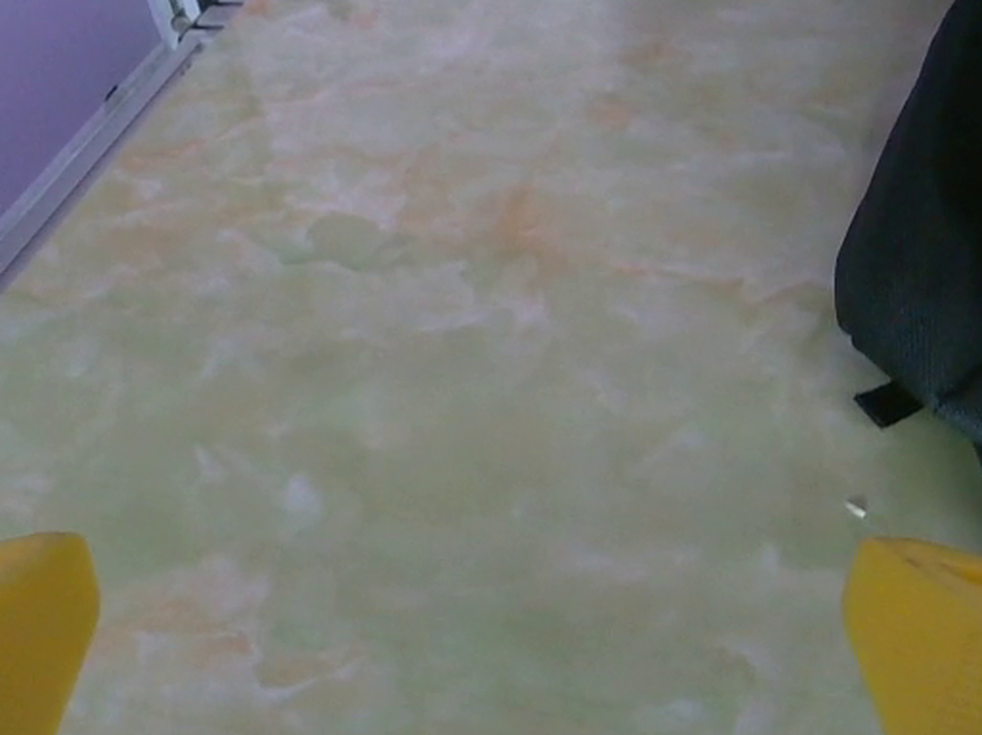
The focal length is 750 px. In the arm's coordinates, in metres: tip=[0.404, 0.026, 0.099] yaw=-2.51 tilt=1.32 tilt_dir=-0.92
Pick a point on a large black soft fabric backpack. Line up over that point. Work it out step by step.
Large black soft fabric backpack: pixel (954, 259)
Going straight down, the gripper lands at: (495, 732)
Offset right in the picture ≈ 0.106 m
Offset up in the picture ≈ 0.081 m
Picture right, in the arm's axes = (cos(yaw), sin(yaw)) = (cos(-2.51), sin(-2.51)) = (-0.807, -0.590)
Picture up, in the arm's axes = (-sin(yaw), cos(yaw)) = (0.590, -0.807)
Move = offset right * picture right + offset up * picture up = 0.106 * (-0.807, -0.590) + 0.081 * (0.590, -0.807) = (-0.038, -0.128) m
Goal = tip + move = (0.404, 0.026) + (-0.038, -0.128) = (0.366, -0.102) m
Length of the move = sqrt((-0.038)^2 + (-0.128)^2) = 0.134 m
Lined up to begin with (within 0.02 m)? 0.134 >= 0.02, so no
